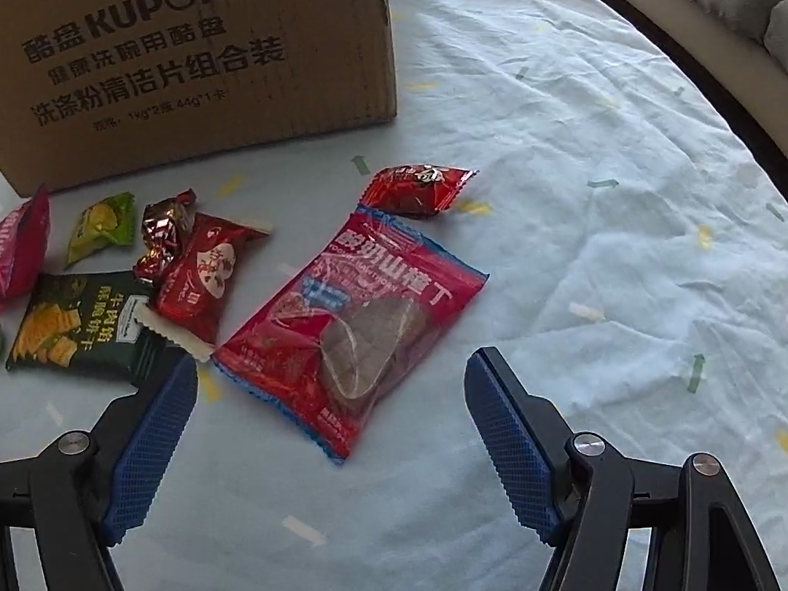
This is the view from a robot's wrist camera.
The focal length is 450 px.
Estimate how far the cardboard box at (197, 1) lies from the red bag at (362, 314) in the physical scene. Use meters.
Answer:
Around 0.135 meters
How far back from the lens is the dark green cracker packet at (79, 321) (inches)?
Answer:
Around 6.3 inches
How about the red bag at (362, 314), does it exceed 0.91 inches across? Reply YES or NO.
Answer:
YES
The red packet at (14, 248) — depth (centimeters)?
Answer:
Around 16.0 centimeters
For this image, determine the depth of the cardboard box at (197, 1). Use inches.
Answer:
Around 6.2 inches
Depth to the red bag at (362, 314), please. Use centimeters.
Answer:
Around 13.9 centimeters
